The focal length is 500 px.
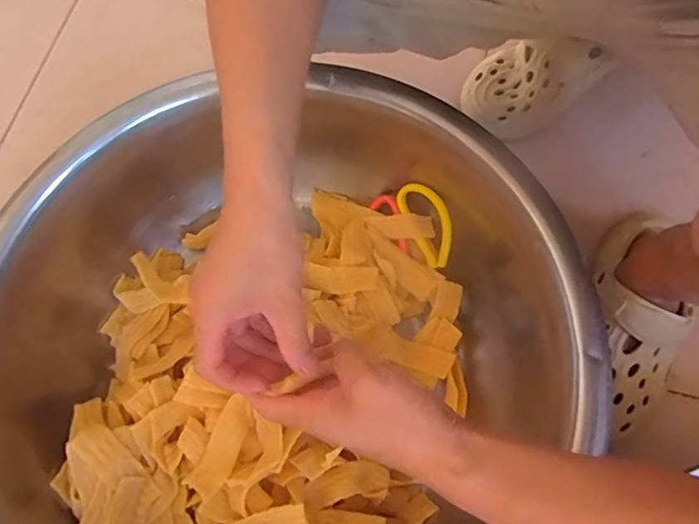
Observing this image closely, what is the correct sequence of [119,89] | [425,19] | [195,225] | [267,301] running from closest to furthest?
[267,301] < [425,19] < [195,225] < [119,89]

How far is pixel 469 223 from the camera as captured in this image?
61.9 cm

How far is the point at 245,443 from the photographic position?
1.559 feet

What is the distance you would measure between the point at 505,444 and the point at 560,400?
27.4 centimetres

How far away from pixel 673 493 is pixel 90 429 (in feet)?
1.464

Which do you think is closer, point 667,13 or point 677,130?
point 667,13

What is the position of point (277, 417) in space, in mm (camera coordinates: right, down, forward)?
(-49, 106, 341)

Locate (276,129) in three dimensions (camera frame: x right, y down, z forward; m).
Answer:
(-0.045, -0.083, 0.313)

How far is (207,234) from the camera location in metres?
0.597

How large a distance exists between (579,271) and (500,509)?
9.51 inches

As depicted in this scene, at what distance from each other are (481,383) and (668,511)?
313 mm

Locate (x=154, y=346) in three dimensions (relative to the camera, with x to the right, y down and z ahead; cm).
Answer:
(-20.8, 9.0, 53.6)

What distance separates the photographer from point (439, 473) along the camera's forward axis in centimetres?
29.5

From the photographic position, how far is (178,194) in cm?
58.9

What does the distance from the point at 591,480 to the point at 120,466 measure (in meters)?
0.400

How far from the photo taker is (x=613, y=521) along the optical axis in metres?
0.259

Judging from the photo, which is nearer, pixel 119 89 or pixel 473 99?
pixel 473 99

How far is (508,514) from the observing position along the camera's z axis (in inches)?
11.00

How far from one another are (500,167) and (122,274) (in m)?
0.431

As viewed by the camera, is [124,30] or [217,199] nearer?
[217,199]

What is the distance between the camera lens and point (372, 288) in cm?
56.5

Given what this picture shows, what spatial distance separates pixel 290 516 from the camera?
1.445 feet

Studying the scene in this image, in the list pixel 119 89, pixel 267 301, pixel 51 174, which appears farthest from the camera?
pixel 119 89
